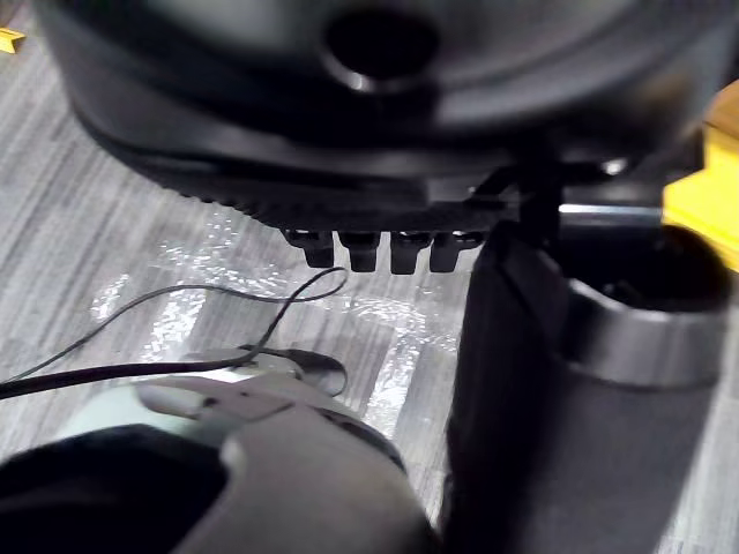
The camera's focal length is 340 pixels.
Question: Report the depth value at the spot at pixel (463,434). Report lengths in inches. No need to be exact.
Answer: 3 inches

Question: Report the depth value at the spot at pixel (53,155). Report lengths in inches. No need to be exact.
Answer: 24 inches

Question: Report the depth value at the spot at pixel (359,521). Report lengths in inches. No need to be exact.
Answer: 3 inches

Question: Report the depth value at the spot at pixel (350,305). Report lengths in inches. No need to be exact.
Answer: 25 inches

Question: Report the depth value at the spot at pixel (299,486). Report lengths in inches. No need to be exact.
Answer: 4 inches

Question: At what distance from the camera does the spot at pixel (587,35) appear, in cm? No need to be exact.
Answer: 4 centimeters

